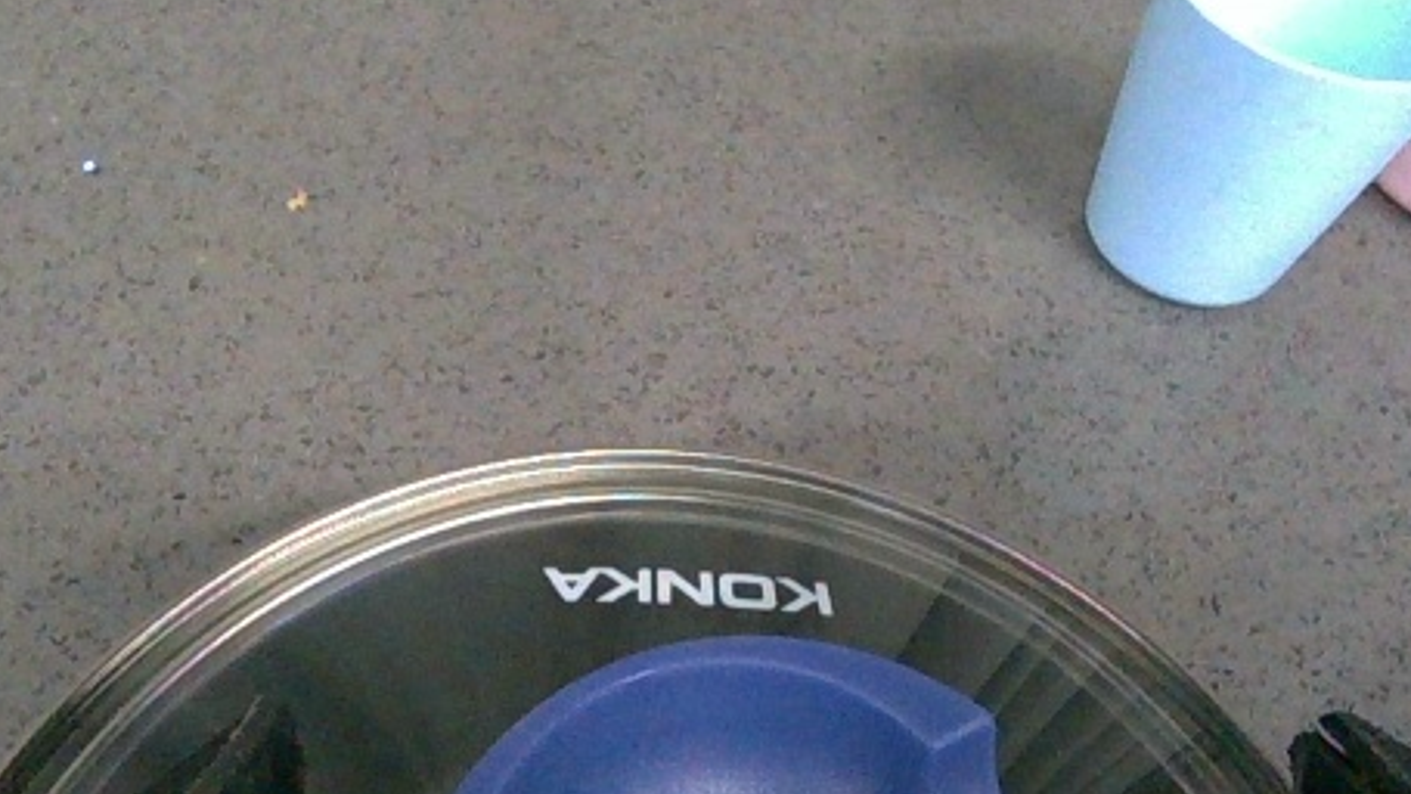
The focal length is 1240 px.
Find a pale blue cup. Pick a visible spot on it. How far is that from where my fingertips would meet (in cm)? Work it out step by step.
Where the fingertips would meet: at (782, 751), depth ≈ 10.2 cm
Pale blue cup: at (1273, 147), depth ≈ 29.2 cm
Forward = object depth - fingertip depth = 29.2 - 10.2 = 19.0 cm
Right of the fingertips ≈ 13.4 cm
Down from the fingertips ≈ -10.3 cm
Distance = √(forward² + right² + down²) = √(19.0² + 13.4² + (-10.3)²) = 25.4 cm
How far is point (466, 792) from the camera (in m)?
0.095
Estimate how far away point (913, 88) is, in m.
0.393
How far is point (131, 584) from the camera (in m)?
0.251
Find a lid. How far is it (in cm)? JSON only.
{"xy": [637, 556], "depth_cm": 16.3}
